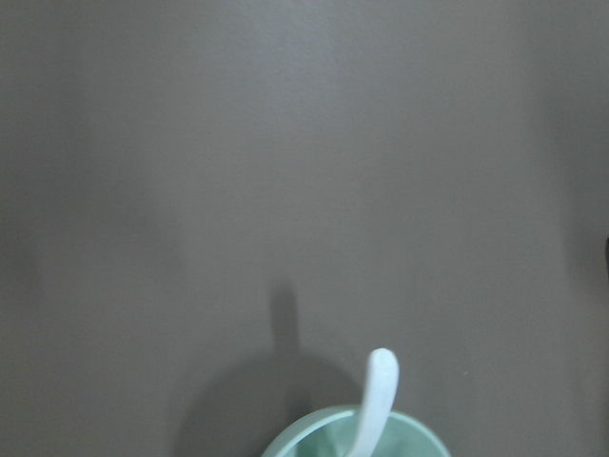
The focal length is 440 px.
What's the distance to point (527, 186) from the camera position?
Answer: 361 millimeters
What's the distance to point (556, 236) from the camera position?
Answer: 368 millimeters
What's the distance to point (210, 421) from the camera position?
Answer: 267 millimeters
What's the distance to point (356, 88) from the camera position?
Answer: 313 millimeters
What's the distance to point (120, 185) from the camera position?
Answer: 258 millimeters
